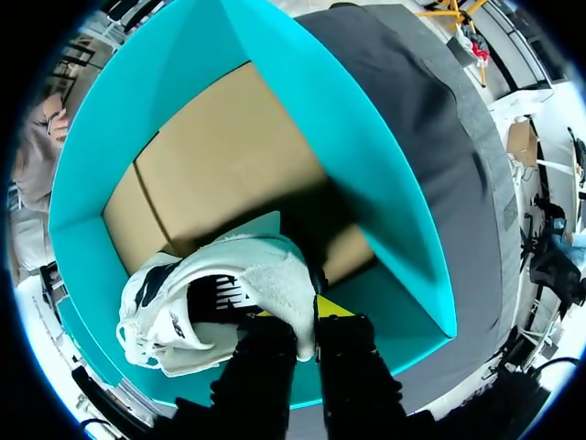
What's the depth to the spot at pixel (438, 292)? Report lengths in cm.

7.6

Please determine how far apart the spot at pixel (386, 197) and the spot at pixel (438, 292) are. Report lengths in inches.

2.2

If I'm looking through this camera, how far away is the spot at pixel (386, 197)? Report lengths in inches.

3.4

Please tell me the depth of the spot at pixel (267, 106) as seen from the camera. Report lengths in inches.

6.8

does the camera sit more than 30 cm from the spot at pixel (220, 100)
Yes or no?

no

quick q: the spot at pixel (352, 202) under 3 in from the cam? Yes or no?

no

